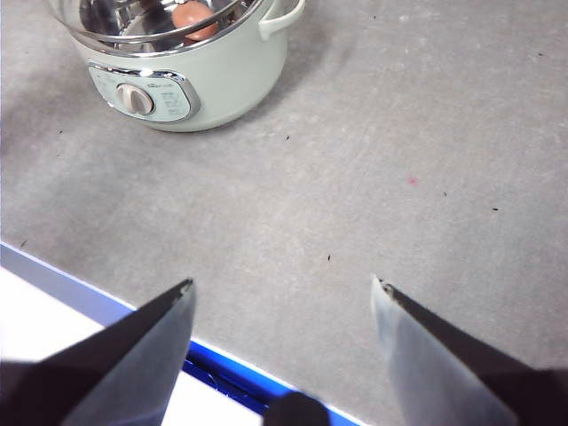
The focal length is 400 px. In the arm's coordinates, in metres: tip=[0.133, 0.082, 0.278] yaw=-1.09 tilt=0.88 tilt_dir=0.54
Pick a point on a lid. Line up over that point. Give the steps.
Lid: pixel (115, 27)
Where the gripper would land: (307, 380)
Gap right in the picture ≈ -0.210 m
Gap up in the picture ≈ 0.362 m
Picture right, in the arm's axes = (cos(yaw), sin(yaw)) = (cos(-1.09), sin(-1.09)) = (0.462, -0.887)
Picture up, in the arm's axes = (-sin(yaw), cos(yaw)) = (0.887, 0.462)
Move = gap right * picture right + gap up * picture up = -0.210 * (0.462, -0.887) + 0.362 * (0.887, 0.462) = (0.224, 0.354) m
New position = tip + move = (0.133, 0.082) + (0.224, 0.354) = (0.357, 0.436) m
Length of the move = sqrt(0.224^2 + 0.354^2) = 0.419 m
Lined up already (within 0.02 m)? 0.419 >= 0.02, so no
